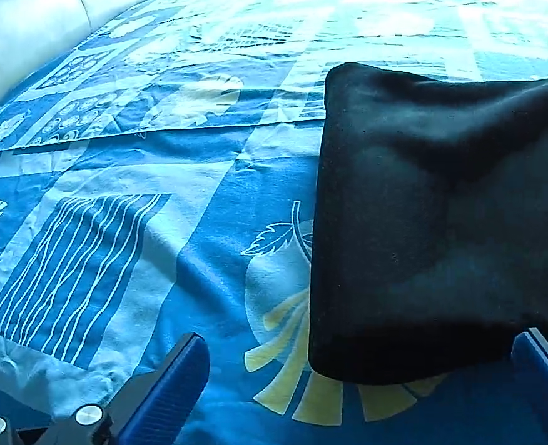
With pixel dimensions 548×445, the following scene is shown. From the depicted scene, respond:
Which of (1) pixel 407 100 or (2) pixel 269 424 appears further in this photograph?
(1) pixel 407 100

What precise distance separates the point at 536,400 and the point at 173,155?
1.117 ft

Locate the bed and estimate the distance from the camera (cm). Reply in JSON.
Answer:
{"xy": [112, 224], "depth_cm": 29.4}

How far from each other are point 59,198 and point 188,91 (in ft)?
0.666

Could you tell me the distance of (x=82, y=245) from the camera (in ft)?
0.946

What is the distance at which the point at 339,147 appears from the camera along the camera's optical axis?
261 mm

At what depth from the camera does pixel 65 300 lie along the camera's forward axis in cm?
25.0

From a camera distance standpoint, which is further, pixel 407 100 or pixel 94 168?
pixel 94 168

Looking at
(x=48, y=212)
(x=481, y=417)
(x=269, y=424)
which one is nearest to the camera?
(x=481, y=417)

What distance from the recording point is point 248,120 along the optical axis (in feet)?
1.191

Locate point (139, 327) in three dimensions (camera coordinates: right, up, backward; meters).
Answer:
(-0.085, -0.062, -0.222)

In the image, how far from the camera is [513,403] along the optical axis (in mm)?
134

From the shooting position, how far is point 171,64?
54.9 cm

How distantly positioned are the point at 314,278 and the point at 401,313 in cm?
4.8

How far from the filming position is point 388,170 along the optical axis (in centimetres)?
23.8

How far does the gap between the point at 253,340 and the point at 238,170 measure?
149 mm

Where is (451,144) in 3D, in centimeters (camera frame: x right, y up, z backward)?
(12.0, 5.5, -24.1)

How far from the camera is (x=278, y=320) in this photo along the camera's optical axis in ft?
0.653
